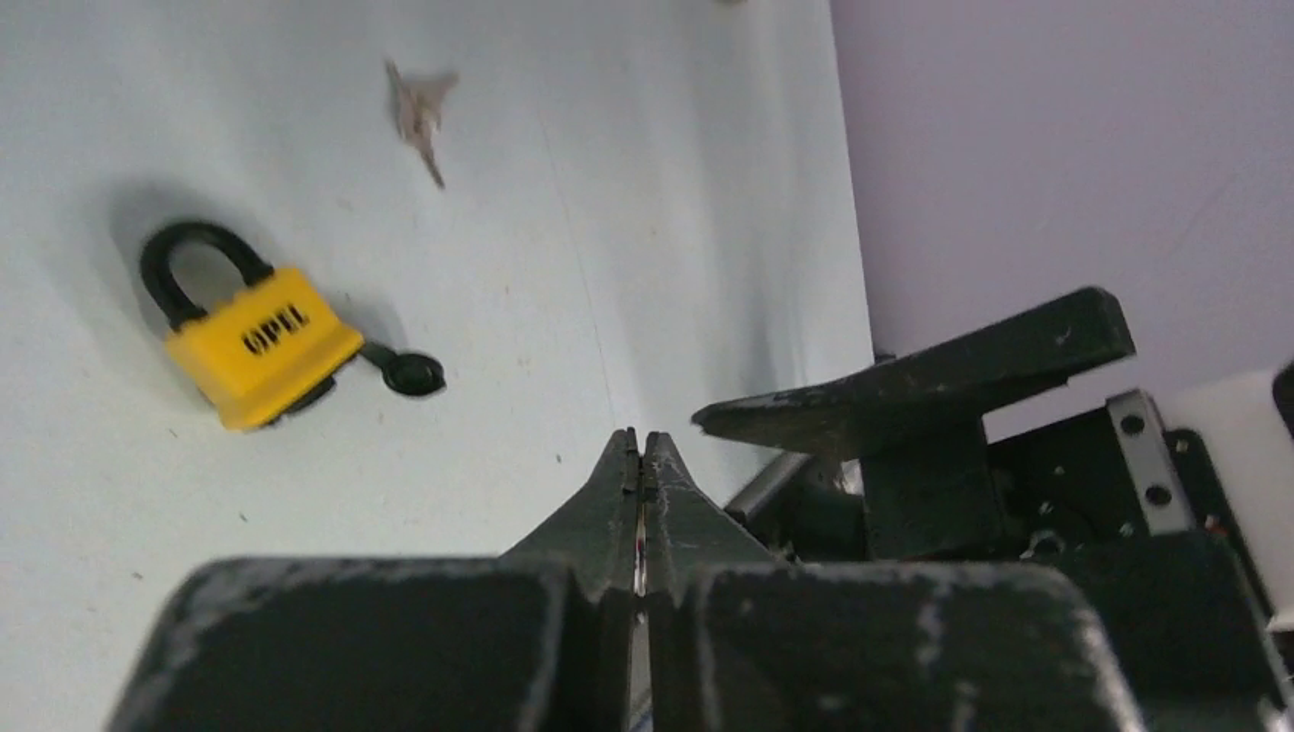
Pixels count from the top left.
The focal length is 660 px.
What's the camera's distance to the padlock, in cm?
20.2 cm.
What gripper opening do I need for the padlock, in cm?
4.4 cm.
